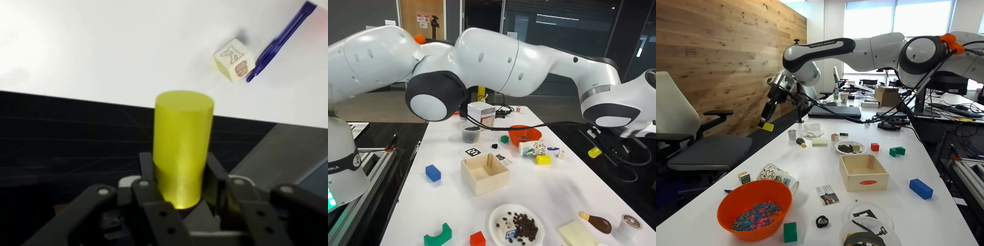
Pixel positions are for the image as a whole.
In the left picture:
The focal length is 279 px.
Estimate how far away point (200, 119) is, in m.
0.129
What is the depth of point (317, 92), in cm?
49.1
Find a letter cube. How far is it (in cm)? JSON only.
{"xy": [234, 59], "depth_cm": 31.0}
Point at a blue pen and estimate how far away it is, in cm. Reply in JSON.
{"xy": [281, 39], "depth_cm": 33.9}
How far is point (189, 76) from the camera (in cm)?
33.6
